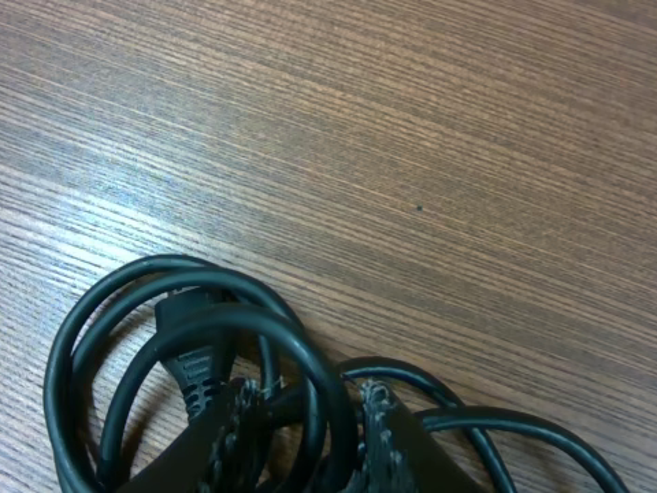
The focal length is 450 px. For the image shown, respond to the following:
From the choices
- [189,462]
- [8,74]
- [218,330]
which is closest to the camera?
[189,462]

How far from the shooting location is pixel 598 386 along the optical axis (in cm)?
14.1

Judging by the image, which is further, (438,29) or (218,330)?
(438,29)

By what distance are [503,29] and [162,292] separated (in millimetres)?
160

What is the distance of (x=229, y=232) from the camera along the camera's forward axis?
0.147m

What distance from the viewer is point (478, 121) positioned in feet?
0.538

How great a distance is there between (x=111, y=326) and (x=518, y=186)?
0.142m

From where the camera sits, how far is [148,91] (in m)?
0.160

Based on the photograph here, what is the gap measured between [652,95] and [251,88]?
15.2 cm

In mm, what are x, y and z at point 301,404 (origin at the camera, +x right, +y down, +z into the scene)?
(-7, 38, 108)

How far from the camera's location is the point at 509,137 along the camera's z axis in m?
0.163

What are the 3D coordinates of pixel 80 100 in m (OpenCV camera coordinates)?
(-0.090, -0.053, 0.157)

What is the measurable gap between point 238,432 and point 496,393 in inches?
3.51

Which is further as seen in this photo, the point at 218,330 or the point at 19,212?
the point at 19,212

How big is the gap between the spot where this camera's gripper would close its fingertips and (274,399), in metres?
0.023

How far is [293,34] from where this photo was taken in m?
0.169

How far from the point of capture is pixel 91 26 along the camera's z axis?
16.6 centimetres

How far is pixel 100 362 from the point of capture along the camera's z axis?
0.134 meters

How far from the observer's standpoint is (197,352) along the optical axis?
116mm

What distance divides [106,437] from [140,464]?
14 millimetres

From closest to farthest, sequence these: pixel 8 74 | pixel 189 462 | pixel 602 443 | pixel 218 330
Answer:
pixel 189 462 → pixel 218 330 → pixel 602 443 → pixel 8 74

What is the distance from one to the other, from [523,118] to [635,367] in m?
0.092

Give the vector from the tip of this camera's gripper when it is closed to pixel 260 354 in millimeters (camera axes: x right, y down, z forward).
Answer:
(-15, -3, 31)

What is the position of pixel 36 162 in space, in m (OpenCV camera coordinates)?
(-0.102, -0.029, 0.150)

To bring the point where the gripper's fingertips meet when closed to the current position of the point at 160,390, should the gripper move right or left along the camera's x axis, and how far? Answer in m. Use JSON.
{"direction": "left", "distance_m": 0.047}

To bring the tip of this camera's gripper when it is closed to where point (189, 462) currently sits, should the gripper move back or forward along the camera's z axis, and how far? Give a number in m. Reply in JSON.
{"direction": "back", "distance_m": 0.035}
